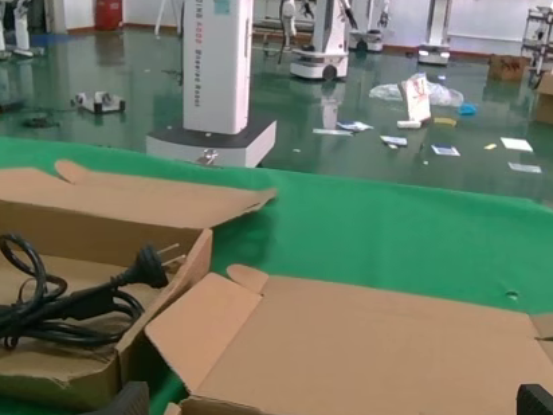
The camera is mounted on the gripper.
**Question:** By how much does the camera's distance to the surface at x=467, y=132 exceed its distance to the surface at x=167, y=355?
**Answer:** 3.65 m

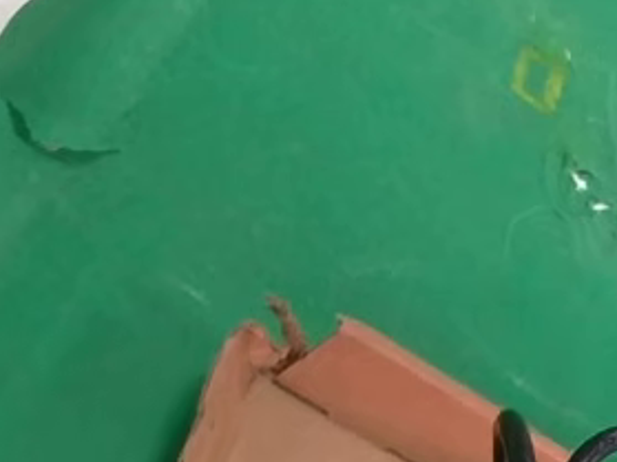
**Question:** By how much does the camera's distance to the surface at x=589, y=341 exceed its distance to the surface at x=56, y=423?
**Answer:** 0.12 m

